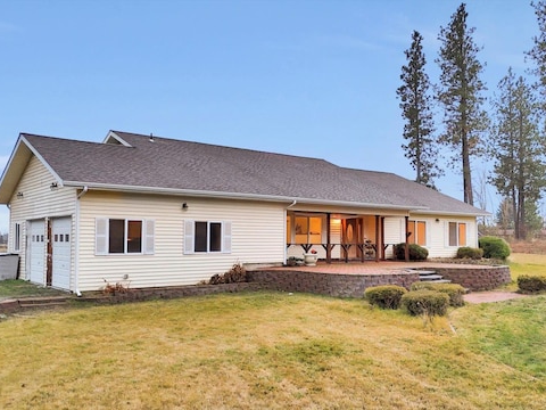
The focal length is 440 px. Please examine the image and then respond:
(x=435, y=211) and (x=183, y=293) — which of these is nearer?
(x=183, y=293)

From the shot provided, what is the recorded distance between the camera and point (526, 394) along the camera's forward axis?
16.9ft

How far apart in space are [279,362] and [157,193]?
710 cm

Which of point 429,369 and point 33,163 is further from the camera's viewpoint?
point 33,163

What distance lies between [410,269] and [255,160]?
25.8ft

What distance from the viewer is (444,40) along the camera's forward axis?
31829 mm

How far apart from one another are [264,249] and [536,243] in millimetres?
25822

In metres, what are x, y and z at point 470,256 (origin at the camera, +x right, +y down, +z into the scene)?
(9.22, 2.42, 20.27)

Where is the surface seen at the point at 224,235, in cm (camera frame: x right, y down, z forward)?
(-144, 91, 1346)

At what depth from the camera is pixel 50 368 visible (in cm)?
600

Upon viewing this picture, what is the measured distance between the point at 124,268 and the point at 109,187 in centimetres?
217

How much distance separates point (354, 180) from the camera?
19.7 metres

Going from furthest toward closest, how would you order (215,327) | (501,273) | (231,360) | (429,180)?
(429,180)
(501,273)
(215,327)
(231,360)

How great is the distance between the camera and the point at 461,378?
5.68m

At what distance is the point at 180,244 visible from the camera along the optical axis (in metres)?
12.7

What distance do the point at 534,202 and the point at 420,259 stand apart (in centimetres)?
2310

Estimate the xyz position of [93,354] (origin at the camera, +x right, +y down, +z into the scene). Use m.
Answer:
(-2.59, 2.17, 6.59)

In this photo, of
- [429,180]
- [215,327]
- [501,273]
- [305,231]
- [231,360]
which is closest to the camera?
[231,360]

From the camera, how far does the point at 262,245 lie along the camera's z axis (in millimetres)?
14318

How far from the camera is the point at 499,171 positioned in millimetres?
35150

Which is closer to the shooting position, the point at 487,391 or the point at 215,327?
the point at 487,391

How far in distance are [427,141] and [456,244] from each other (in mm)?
13149

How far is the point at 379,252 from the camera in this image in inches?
693
